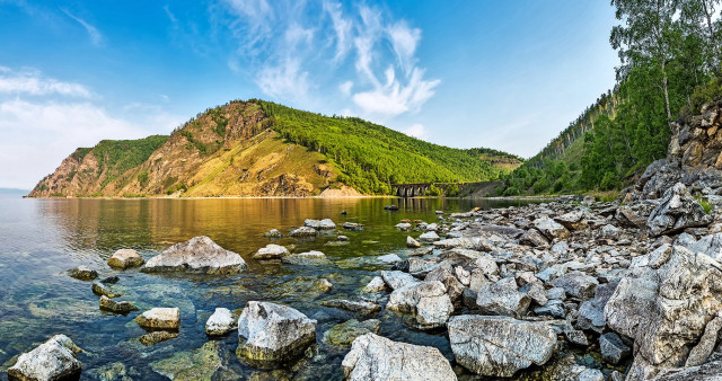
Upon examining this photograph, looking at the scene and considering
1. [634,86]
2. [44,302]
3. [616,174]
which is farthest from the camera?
[616,174]

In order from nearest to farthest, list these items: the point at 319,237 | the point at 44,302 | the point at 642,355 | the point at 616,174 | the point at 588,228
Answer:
1. the point at 642,355
2. the point at 44,302
3. the point at 588,228
4. the point at 319,237
5. the point at 616,174

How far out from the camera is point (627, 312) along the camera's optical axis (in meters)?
8.27

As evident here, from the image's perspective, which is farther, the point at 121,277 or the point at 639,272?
the point at 121,277

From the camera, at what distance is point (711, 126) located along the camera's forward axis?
117 feet

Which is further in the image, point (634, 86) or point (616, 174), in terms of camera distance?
point (616, 174)

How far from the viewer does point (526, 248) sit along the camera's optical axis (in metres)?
22.5

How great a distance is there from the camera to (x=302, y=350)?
33.0 ft

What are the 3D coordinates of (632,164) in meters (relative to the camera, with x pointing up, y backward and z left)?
(5.75, -70.31, -58.88)

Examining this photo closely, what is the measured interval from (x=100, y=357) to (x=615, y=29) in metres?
69.2

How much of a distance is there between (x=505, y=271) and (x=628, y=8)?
180 ft

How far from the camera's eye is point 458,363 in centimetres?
914

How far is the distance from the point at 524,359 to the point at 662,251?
17.6 feet

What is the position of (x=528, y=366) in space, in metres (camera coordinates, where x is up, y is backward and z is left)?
(-4.59, -8.42, -4.35)

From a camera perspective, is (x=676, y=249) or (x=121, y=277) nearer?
(x=676, y=249)

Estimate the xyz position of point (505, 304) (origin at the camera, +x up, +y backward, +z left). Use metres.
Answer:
(-4.12, -11.66, -5.22)

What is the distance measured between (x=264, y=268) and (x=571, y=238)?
21.4 m

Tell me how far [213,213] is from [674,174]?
7688 centimetres

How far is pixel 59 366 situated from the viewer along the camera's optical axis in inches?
336

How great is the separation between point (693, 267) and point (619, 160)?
84.8 metres

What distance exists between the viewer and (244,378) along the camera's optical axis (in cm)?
876

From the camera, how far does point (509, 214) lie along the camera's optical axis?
1935 inches

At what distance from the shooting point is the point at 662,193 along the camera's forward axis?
31938mm
